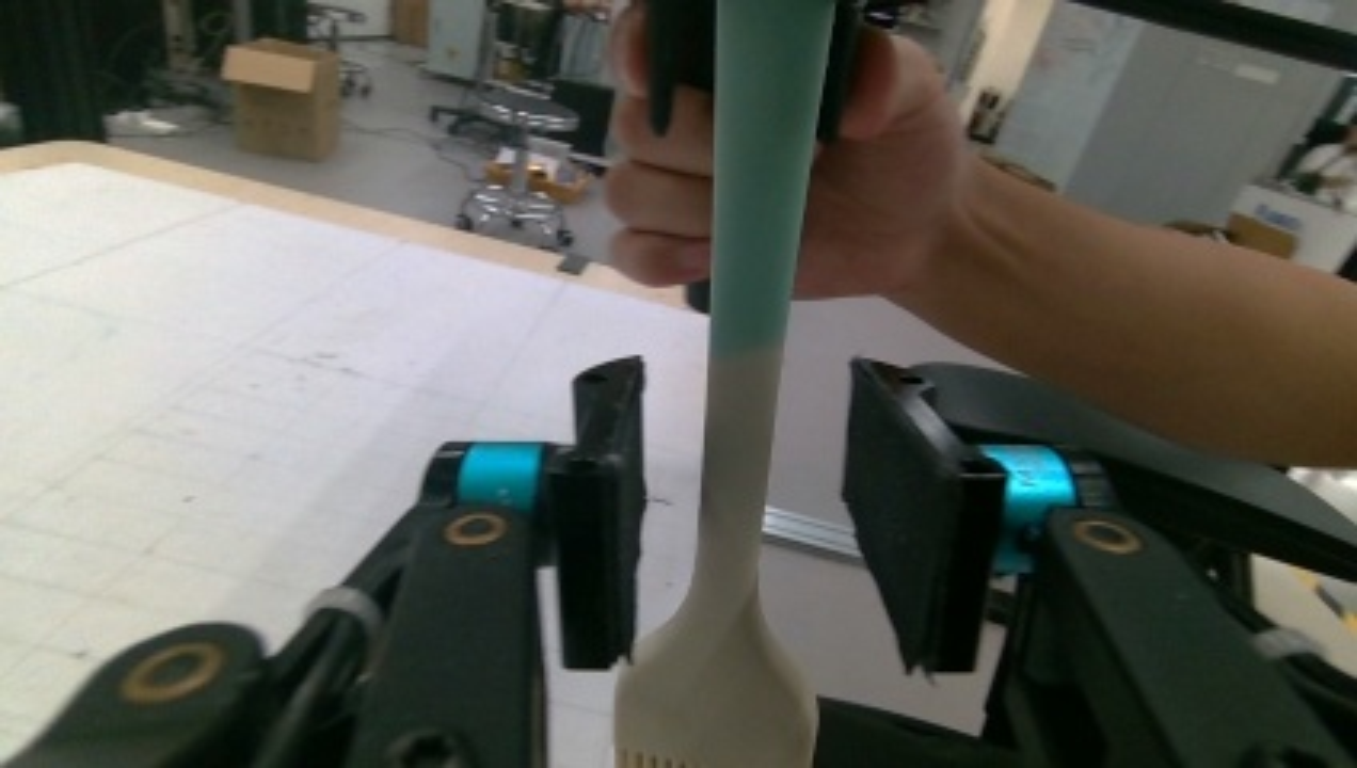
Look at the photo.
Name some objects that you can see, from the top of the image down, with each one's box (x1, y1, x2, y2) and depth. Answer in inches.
- gray cabinet: [999, 3, 1341, 224]; 140.9 in
- brown cardboard box: [221, 38, 339, 160]; 98.8 in
- rolling stool: [454, 90, 579, 250]; 80.9 in
- brown cardboard box: [483, 163, 589, 205]; 109.8 in

